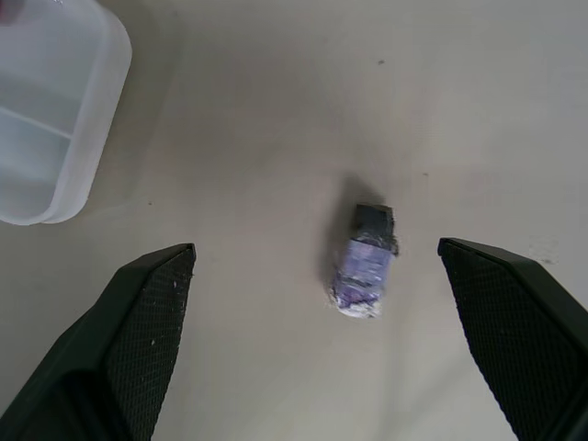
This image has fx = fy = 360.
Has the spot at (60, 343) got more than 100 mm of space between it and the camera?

No.

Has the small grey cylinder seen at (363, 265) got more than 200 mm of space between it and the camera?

No.

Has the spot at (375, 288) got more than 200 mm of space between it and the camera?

No.

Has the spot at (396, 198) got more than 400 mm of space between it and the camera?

No.

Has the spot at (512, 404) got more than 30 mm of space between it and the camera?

Yes.

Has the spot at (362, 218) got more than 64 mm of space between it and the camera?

Yes.

